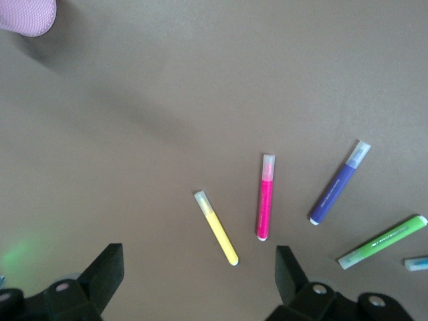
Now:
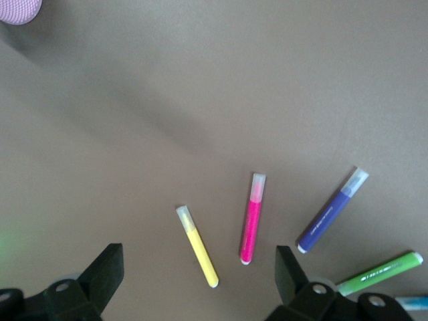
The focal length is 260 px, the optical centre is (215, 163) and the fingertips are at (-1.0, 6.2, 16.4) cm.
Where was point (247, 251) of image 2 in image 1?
[263, 228]
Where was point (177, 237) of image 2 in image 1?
[196, 221]
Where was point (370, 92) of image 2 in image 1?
[366, 69]
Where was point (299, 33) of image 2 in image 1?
[296, 19]
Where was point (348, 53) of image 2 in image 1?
[342, 34]
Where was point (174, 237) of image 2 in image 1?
[194, 221]
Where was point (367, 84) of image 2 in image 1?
[362, 62]
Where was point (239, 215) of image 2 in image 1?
[252, 194]
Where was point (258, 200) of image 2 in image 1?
[270, 179]
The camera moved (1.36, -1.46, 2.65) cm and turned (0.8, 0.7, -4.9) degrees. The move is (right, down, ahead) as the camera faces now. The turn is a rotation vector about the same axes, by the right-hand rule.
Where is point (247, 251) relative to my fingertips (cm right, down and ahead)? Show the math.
In image 1: (263, 228)
Lens distortion: small
Without the rotation = (263, 228) rotated by (-0.8, -0.7, 4.9) degrees = (254, 235)
Disparity in y = 235 − 251 = -16 px
Pixels from centre = 235 − 163 = 72 px
Depth = (focal length × move down − pixels from centre × move ahead) / disparity = (260 × (-1.46) − 72 × 2.65) / (-16) = (-379.6 − 190.8) / (-16) = -570.4 / (-16) = 35.6 cm
Right of the camera = (x − centre x) × depth / focal length = (247 − 215) × 35.6 / 260 = 4.4 cm
Down from the camera = (y − centre y) × depth / focal length = (251 − 163) × 35.6 / 260 = 12.0 cm
From the fingertips = (right, down, depth) − fingertips = (4.4, 12.0, 35.6) − (-1.0, 6.2, 16.4) = (5.4, 5.8, 19.2) cm
Would closing now pinch that exact spot? no
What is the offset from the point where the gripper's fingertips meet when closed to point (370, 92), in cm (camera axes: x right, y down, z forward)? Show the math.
In image 1: (366, 69)
Lens distortion: small
Without the rotation = (366, 69) rotated by (-0.8, -0.7, 4.9) degrees = (368, 87)
Disparity in y = 87 − 92 = -5 px, too small to triangulate
Depth by eye ≈ 29.1 cm
Right of the camera ≈ 17.6 cm
Down from the camera ≈ -8.0 cm
From the fingertips = (right, down, depth) − fingertips = (17.6, -8.0, 29.1) − (-1.0, 6.2, 16.4) = (18.6, -14.2, 12.7) cm
Would closing now pinch that exact spot? no
